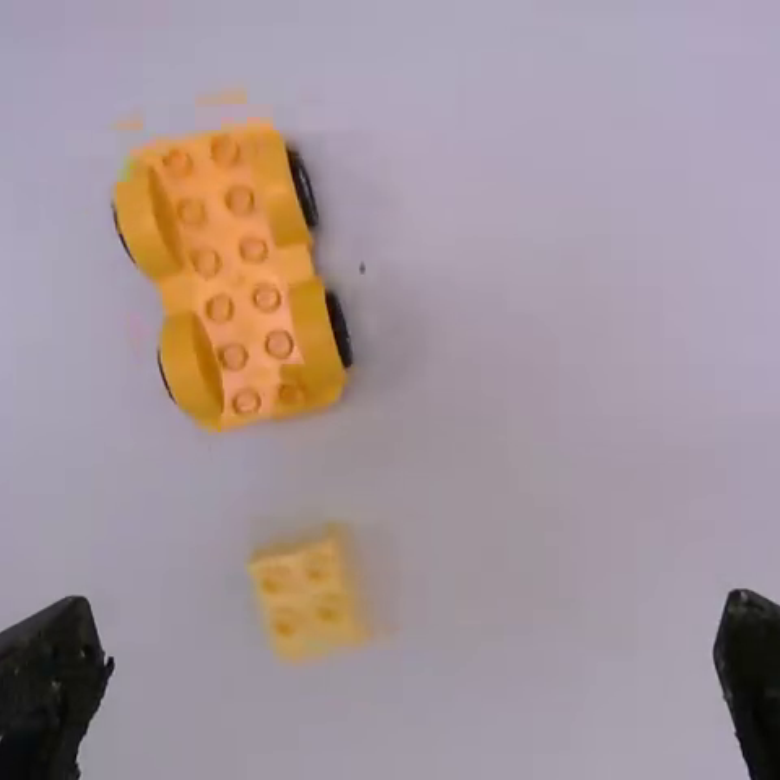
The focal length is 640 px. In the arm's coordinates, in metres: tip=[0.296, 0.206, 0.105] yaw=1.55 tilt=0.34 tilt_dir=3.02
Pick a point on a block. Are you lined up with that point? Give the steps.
Block: at (303, 580)
Where the gripper would land: (395, 445)
Offset right in the image ≈ -0.033 m
Offset up in the image ≈ -0.044 m
Image right, in the arm's axes = (cos(yaw), sin(yaw)) = (cos(1.55), sin(1.55)) = (0.021, 1.000)
Image up, in the arm's axes = (-sin(yaw), cos(yaw)) = (-1.000, 0.021)
Move = offset right × image right + offset up × image up = -0.033 × (0.021, 1.000) + (-0.044) × (-1.000, 0.021) = (0.043, -0.034) m
Target = tip + move = (0.296, 0.206) + (0.043, -0.034) = (0.339, 0.172) m
Distance to move = √(0.043² + (-0.034)²) = 0.055 m
Lined up (within 0.02 m)? 0.055 ≥ 0.02, so no
